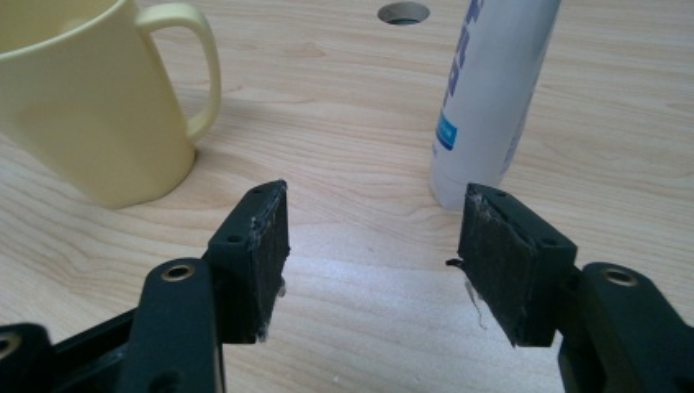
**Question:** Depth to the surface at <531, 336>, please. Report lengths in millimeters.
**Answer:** The surface at <531, 336> sits about 77 millimeters away.

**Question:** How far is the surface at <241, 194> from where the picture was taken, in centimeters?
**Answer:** I'd say 21.3 centimeters.

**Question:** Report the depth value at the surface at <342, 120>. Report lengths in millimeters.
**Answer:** 246 millimeters, roughly.

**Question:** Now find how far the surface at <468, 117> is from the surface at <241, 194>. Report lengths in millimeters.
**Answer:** It comes to 135 millimeters.

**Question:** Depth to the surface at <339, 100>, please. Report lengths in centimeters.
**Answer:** Depth: 26.0 centimeters.

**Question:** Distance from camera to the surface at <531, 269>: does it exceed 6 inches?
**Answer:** no

